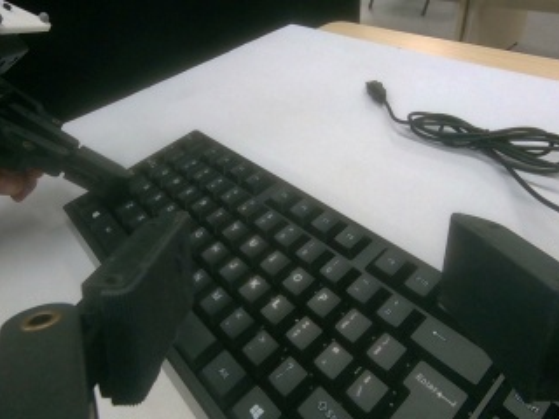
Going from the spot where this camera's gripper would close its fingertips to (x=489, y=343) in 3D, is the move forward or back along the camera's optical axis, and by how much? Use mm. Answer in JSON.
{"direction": "back", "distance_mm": 29}

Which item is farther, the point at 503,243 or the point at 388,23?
the point at 388,23

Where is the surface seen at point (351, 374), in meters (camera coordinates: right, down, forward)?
(0.031, 0.071, 0.163)

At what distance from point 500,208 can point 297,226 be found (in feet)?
0.44

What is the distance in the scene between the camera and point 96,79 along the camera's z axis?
1.649 ft

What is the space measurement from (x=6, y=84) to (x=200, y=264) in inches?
7.34

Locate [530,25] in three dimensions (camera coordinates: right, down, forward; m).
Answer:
(1.333, -0.980, 1.992)

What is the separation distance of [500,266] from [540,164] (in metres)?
0.23

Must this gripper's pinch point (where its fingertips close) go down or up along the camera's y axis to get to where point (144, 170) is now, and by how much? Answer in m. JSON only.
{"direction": "up", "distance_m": 0.038}

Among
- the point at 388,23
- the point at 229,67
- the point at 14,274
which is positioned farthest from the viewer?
the point at 388,23

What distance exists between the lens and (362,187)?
0.924 feet

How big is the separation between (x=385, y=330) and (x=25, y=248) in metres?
0.27

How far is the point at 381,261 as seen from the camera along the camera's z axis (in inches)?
7.92

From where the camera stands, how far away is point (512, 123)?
313 millimetres

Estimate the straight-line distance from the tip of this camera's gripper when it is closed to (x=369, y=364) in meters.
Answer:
0.09

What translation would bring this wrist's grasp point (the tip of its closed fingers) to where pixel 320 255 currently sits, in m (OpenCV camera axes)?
(0.013, 0.019, 0.098)

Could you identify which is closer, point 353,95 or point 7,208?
point 7,208

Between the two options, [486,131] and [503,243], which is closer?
[503,243]

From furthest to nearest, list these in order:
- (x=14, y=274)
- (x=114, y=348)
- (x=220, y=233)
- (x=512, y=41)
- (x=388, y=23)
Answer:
(x=388, y=23), (x=512, y=41), (x=14, y=274), (x=220, y=233), (x=114, y=348)

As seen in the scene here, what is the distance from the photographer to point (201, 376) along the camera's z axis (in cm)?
17.5

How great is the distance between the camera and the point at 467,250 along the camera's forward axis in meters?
0.09

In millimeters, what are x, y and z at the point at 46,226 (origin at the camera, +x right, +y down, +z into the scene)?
(-185, 13, 301)

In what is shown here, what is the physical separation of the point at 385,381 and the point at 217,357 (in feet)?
0.25

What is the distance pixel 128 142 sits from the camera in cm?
38.1

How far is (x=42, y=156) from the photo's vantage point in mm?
242

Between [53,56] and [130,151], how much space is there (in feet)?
0.69

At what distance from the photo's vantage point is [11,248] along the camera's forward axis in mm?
287
